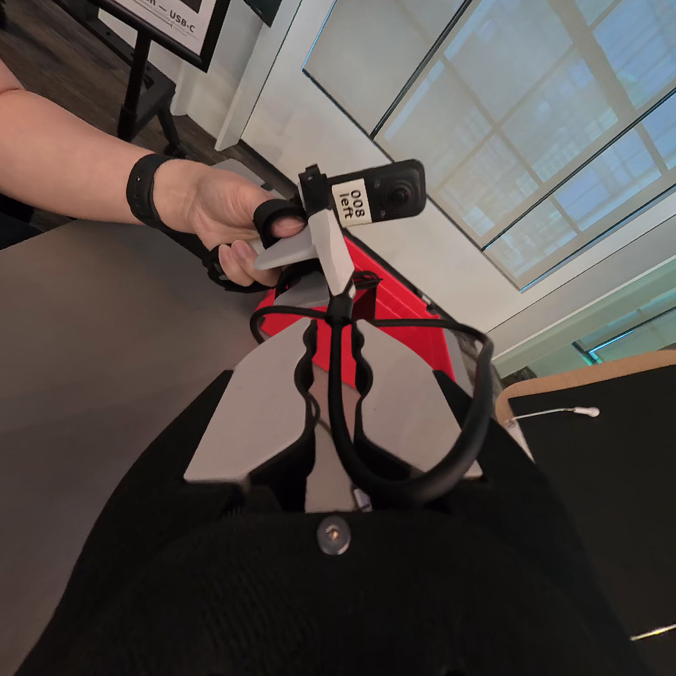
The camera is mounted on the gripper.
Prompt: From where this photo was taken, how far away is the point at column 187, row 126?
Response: around 2136 millimeters

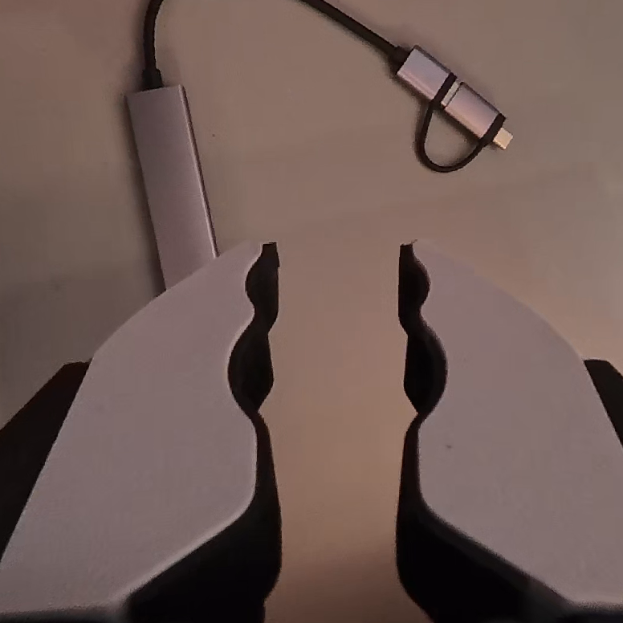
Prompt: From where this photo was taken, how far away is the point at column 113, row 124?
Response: around 241 millimeters

